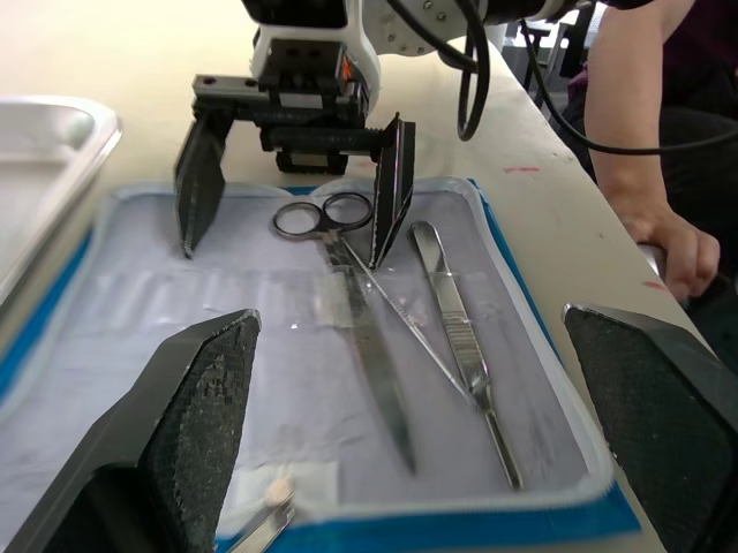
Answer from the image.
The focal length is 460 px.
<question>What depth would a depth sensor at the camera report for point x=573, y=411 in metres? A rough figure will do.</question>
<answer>0.12 m</answer>
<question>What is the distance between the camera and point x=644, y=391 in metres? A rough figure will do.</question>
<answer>0.07 m</answer>
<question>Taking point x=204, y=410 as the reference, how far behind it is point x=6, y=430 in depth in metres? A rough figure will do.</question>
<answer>0.05 m</answer>
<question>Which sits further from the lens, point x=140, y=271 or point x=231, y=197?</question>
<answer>point x=231, y=197</answer>
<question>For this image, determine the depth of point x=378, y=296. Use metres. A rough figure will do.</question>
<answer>0.16 m</answer>
